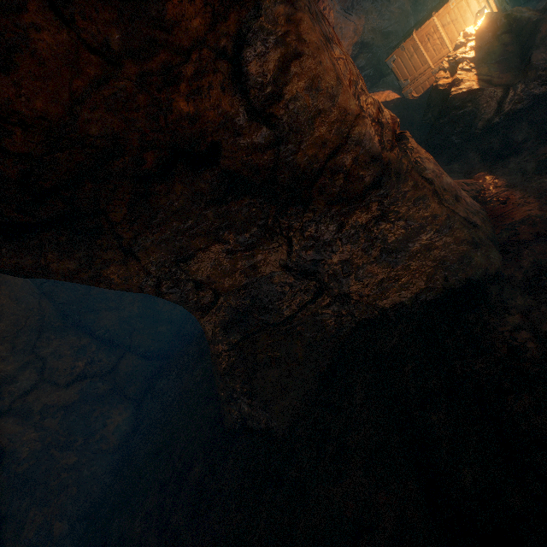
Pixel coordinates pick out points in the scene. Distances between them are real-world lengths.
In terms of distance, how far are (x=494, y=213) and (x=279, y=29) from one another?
9.57 feet

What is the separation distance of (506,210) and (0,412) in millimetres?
9354

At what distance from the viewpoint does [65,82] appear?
1.72 meters

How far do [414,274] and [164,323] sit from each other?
9223 mm

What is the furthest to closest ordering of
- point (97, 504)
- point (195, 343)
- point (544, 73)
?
point (195, 343), point (97, 504), point (544, 73)

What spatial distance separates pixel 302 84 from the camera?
7.12 feet

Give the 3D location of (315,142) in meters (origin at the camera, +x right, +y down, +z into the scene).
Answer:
(0.38, -1.17, 2.44)

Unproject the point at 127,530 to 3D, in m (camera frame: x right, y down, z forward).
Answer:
(-2.16, 3.80, 4.05)

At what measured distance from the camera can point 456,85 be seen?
4.71 m

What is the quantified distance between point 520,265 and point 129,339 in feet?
31.8

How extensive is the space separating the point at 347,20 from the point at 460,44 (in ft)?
13.8

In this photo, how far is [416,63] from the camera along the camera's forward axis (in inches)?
266

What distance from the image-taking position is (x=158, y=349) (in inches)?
357

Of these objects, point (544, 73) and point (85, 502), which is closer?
point (544, 73)

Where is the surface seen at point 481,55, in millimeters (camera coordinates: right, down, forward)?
(3730, -3914, 4902)

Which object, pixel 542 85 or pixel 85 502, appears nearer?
pixel 542 85

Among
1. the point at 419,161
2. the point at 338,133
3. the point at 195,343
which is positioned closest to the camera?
the point at 338,133

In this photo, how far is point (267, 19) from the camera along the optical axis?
2061 mm

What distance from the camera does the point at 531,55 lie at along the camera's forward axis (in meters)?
4.23

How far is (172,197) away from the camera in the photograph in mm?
2947

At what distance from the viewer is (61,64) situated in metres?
1.65

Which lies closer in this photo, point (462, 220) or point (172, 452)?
point (462, 220)

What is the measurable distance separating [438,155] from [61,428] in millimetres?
10048
